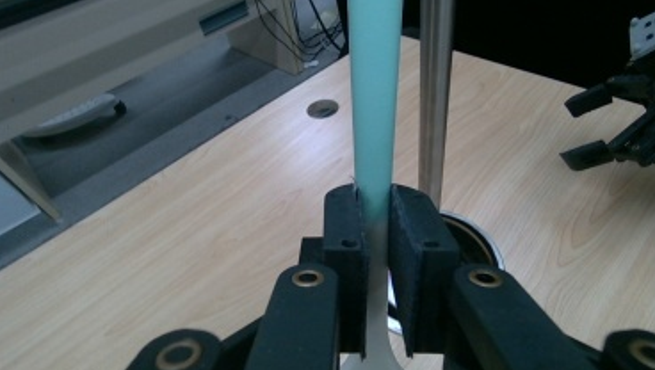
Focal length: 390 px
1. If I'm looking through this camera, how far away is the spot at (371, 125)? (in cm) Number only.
8.9
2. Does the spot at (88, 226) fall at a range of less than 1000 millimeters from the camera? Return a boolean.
True
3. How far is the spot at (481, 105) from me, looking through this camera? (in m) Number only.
0.542
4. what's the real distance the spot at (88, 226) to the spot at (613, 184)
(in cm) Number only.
62.1
